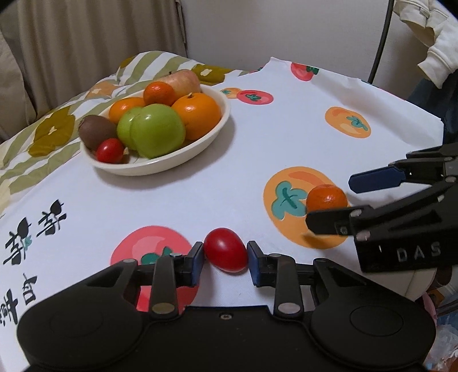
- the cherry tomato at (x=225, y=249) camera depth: 13.8 centimeters
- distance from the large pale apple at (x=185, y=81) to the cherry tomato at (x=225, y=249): 22.1 centimeters
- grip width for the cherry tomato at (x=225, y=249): 3.5 centimeters
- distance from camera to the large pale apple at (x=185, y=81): 24.5 centimeters
